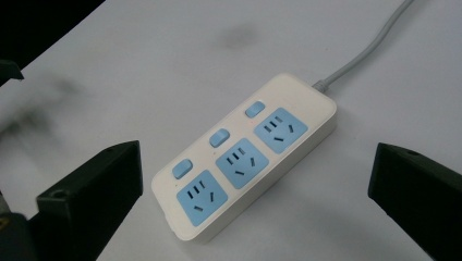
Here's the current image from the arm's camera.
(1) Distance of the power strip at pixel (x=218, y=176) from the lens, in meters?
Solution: 0.193
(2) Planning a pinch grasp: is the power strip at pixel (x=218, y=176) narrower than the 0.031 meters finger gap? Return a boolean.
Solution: false
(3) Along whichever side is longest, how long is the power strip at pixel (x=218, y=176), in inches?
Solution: 6.6
